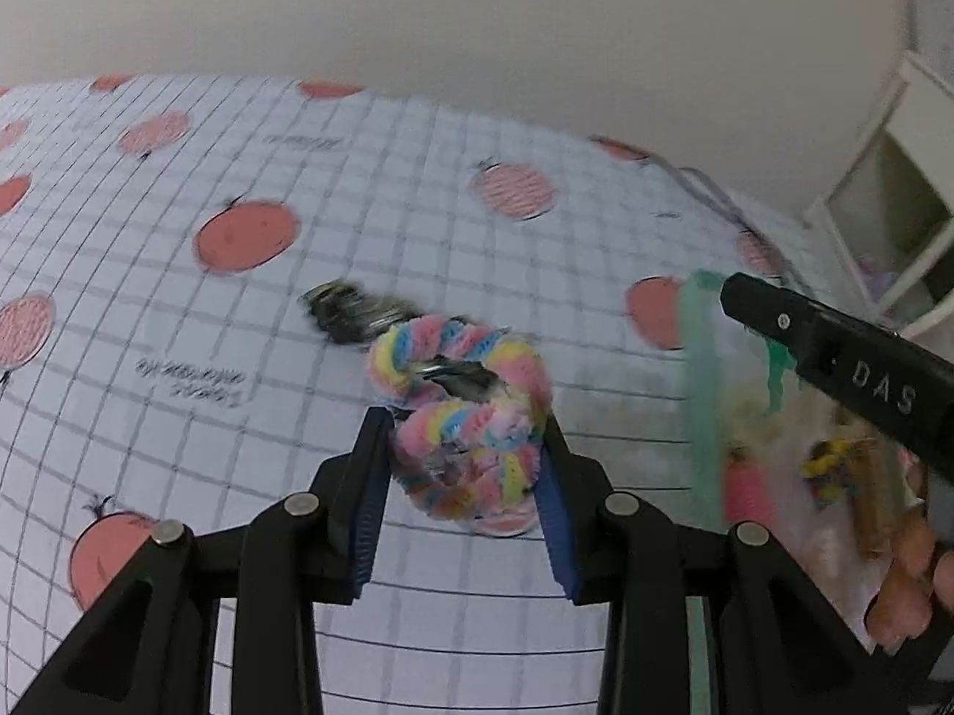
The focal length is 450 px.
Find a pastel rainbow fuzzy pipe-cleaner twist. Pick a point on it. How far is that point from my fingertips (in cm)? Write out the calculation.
Where the fingertips would meet: pixel (454, 424), depth ≈ 13.1 cm
Pastel rainbow fuzzy pipe-cleaner twist: pixel (467, 459), depth ≈ 10.3 cm
Ahead = object depth − fingertip depth = 10.3 − 13.1 = -2.8 cm
Right of the fingertips ≈ 0.3 cm
Down from the fingertips ≈ 0.1 cm
Distance = √(ahead² + right² + down²) = √((-2.8)² + 0.3² + 0.1²) = 2.8 cm
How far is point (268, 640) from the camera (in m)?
0.045
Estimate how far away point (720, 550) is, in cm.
6.4
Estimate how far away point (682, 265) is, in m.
0.329
